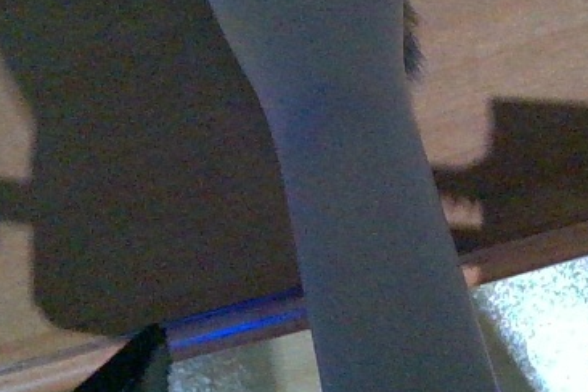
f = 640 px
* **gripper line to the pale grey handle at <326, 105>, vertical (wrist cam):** Up: 3.4 centimeters
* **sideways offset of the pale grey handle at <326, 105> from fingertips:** Left: 0.8 centimeters
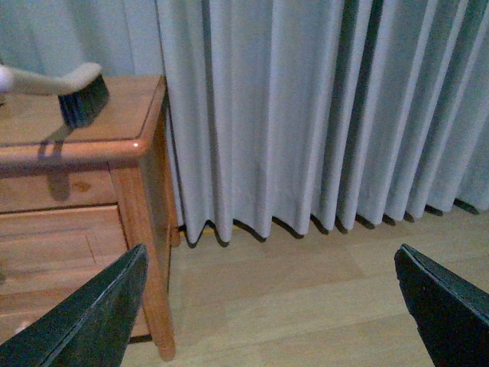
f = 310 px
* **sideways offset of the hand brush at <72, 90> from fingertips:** Left: 24.2 centimeters
